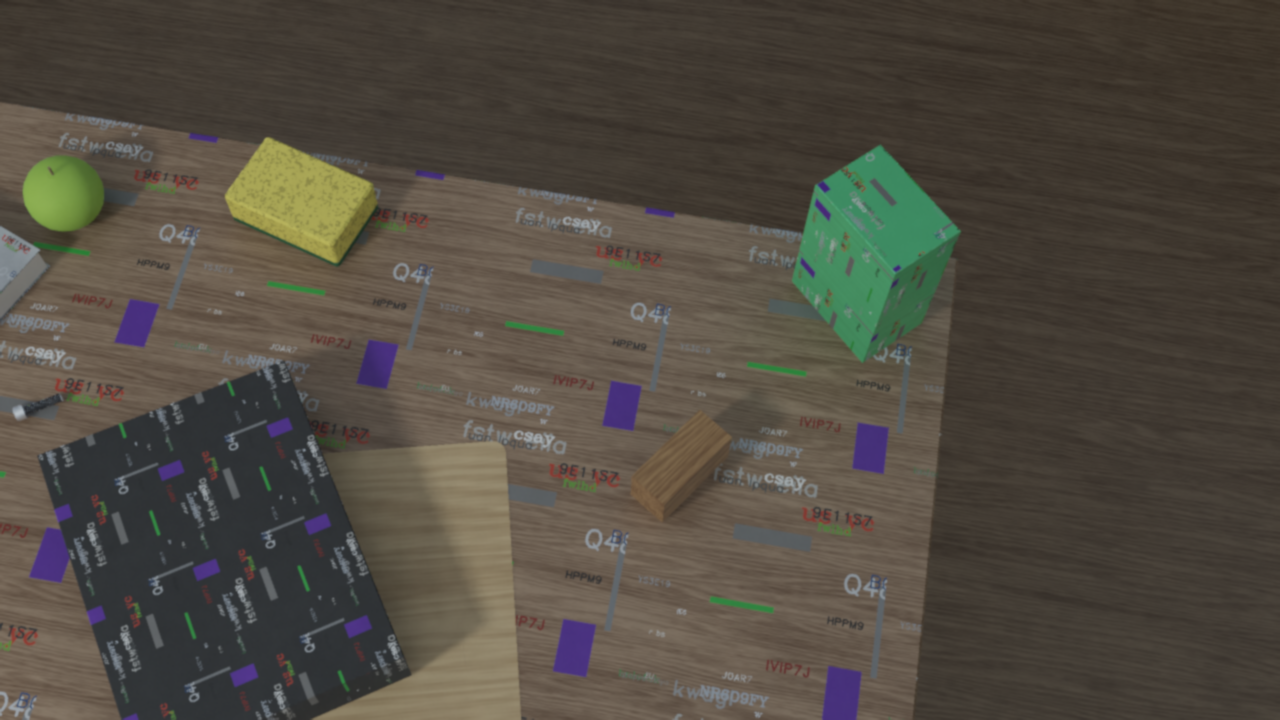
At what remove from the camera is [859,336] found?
1.25 meters

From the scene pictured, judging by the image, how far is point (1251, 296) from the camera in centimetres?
222.3

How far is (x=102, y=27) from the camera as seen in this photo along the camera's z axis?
2.37m

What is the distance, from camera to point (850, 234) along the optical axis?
116.7 cm

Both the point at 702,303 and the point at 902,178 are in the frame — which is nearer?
the point at 902,178

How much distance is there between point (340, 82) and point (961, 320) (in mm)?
1004

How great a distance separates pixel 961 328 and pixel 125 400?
50.85 inches

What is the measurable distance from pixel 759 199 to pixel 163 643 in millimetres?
1354

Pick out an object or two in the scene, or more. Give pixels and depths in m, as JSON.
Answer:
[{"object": "sponge", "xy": [302, 201], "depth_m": 1.287}, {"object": "box", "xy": [872, 252], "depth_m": 1.153}]

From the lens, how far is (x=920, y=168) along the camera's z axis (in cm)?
230.3

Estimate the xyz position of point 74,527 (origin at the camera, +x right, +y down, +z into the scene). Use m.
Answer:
(-0.423, 0.125, 1.140)

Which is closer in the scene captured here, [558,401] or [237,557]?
[237,557]

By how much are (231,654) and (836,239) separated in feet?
1.81

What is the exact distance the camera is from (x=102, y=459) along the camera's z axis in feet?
3.82

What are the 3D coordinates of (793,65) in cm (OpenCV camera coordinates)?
(24.0, -45.9, 238.0)

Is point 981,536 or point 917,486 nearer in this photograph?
point 917,486

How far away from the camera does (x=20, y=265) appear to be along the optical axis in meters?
1.27

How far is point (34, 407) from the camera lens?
4.038ft
